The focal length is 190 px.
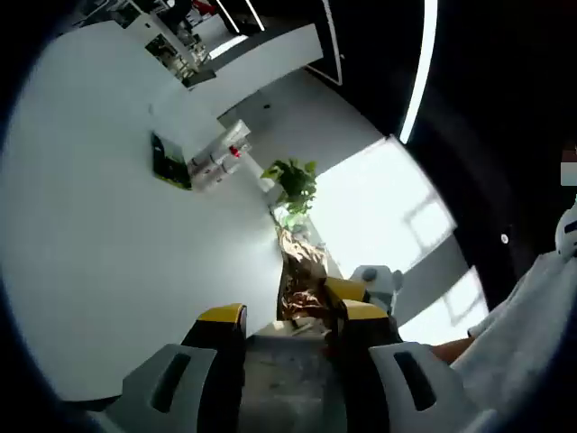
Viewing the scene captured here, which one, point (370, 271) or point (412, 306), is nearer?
point (370, 271)

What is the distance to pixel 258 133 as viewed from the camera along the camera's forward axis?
118.46 inches

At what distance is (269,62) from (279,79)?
4.173 ft

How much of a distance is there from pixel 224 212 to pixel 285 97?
342.1 cm

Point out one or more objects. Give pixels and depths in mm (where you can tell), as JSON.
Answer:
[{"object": "sleeve", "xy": [532, 316]}, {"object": "green potted plant", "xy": [293, 186], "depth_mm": 1137}, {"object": "dark green box", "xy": [169, 162], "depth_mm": 346}, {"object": "white table", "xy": [108, 270]}]

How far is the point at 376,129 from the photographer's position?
2.608 meters

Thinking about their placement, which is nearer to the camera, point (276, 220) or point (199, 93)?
point (276, 220)

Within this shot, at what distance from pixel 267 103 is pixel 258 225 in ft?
10.624

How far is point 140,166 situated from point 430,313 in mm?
3021

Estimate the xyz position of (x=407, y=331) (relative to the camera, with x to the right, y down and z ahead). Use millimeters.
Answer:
(1550, 1537, 1867)

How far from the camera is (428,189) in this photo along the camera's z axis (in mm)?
2256

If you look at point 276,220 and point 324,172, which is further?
point 324,172

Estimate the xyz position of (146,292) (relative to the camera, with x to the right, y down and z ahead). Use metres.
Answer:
(-0.174, 0.091, 0.165)

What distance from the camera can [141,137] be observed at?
0.923 ft

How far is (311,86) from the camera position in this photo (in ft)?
10.122

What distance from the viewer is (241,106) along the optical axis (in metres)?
3.231

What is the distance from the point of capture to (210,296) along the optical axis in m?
0.275

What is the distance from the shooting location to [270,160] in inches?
112.99
